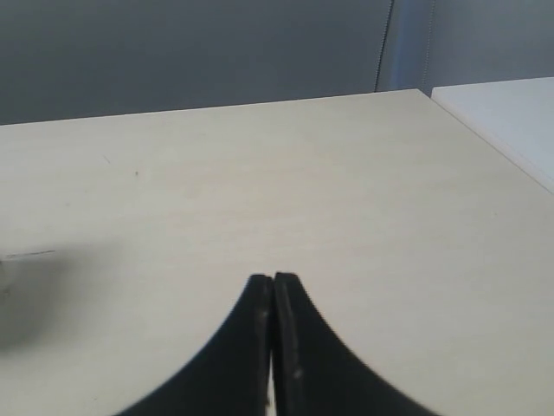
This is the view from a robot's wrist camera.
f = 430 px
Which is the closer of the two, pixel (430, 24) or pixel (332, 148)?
pixel (332, 148)
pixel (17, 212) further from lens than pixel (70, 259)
Yes
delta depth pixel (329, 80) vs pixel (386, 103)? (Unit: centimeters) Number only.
19.1
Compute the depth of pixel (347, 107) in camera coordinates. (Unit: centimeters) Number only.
64.3
